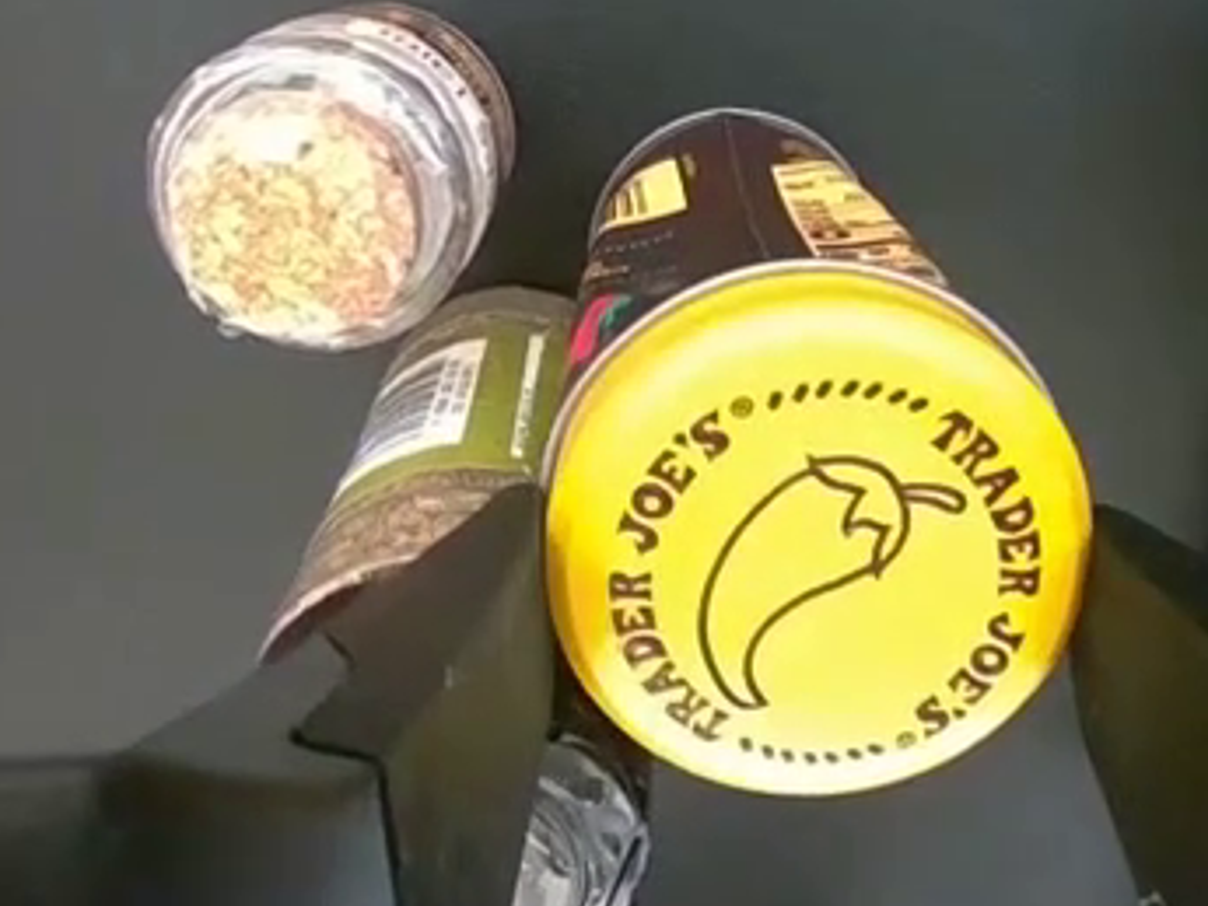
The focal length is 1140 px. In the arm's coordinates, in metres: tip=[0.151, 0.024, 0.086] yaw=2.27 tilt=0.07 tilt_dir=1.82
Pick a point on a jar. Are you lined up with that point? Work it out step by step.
Jar: at (334, 138)
Going straight down, the gripper lands at: (831, 539)
Offset right in the image ~ -0.054 m
Offset up in the image ~ 0.030 m
Image right, in the arm's axes = (cos(yaw), sin(yaw)) = (cos(2.27), sin(2.27)) = (-0.644, 0.765)
Image up, in the arm's axes = (-sin(yaw), cos(yaw)) = (-0.765, -0.644)
Move = offset right * image right + offset up * image up = -0.054 * (-0.644, 0.765) + 0.030 * (-0.765, -0.644) = (0.012, -0.061) m
Target = tip + move = (0.151, 0.024) + (0.012, -0.061) = (0.163, -0.037) m
Length of the move = sqrt(0.012**2 + (-0.061)**2) = 0.062 m
Lined up (within 0.02 m)? 0.062 >= 0.02, so no
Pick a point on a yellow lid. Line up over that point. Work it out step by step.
Yellow lid: at (824, 498)
Going straight down, the gripper lands at: (831, 539)
Offset right in the image ~ -0.003 m
Offset up in the image ~ 0.009 m
Image right, in the arm's axes = (cos(yaw), sin(yaw)) = (cos(2.27), sin(2.27)) = (-0.644, 0.765)
Image up, in the arm's axes = (-sin(yaw), cos(yaw)) = (-0.765, -0.644)
Move = offset right * image right + offset up * image up = -0.003 * (-0.644, 0.765) + 0.009 * (-0.765, -0.644) = (-0.005, -0.008) m
Target = tip + move = (0.151, 0.024) + (-0.005, -0.008) = (0.146, 0.016) m
Length of the move = sqrt((-0.005)**2 + (-0.008)**2) = 0.009 m
Already lined up (within 0.02 m)? 0.009 < 0.02, so yes
